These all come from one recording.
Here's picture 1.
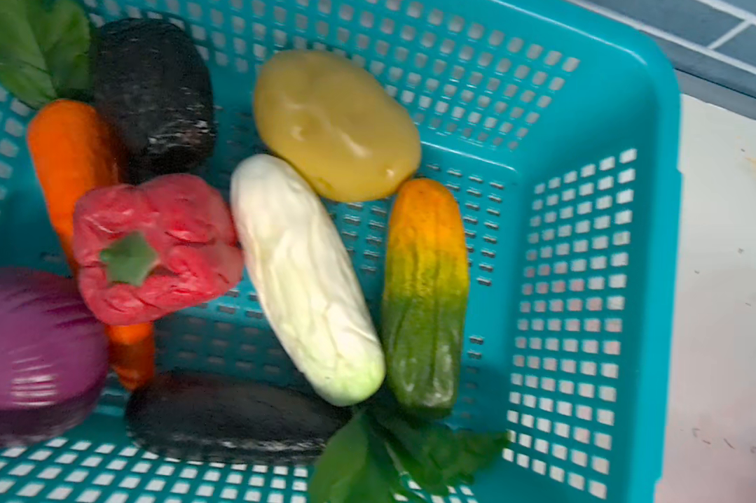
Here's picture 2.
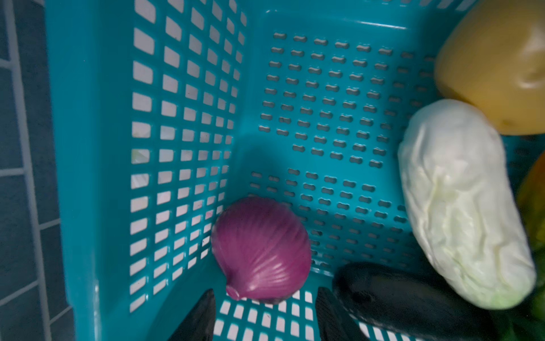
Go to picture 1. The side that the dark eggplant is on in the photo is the left.
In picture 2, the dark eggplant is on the right.
